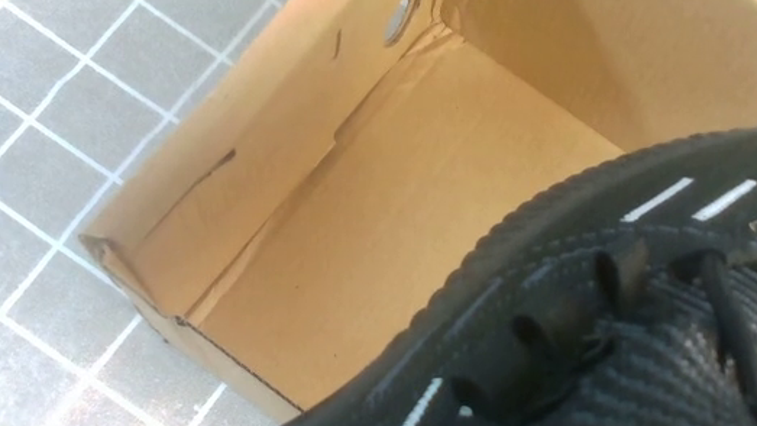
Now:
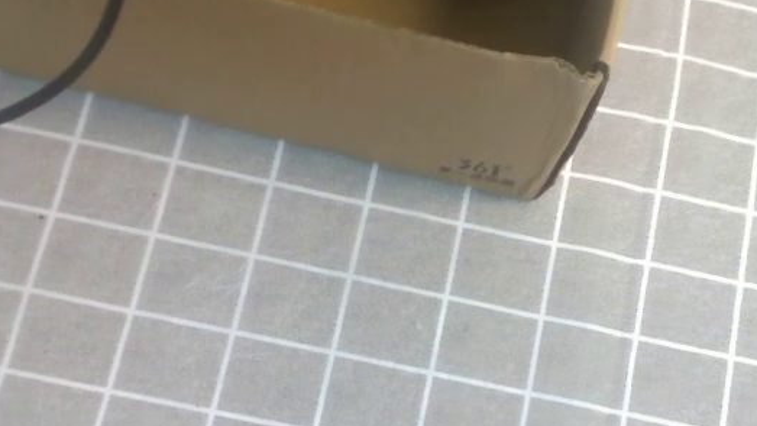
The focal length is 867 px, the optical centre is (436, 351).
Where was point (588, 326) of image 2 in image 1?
out of view
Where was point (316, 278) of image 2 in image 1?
out of view
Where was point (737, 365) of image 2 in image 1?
out of view
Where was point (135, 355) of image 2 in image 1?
out of view
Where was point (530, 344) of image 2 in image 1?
out of view
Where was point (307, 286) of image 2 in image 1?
out of view
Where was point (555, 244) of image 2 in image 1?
out of view
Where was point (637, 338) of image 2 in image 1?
out of view
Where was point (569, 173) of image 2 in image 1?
out of view
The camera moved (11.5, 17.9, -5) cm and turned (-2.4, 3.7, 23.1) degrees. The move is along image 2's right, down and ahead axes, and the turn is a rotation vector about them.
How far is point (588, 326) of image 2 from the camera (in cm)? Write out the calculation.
In image 1: out of view, so can't triangulate
Estimated depth: about 43.7 cm
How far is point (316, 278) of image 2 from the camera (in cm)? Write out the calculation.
In image 1: out of view, so can't triangulate
Estimated depth: about 43.1 cm
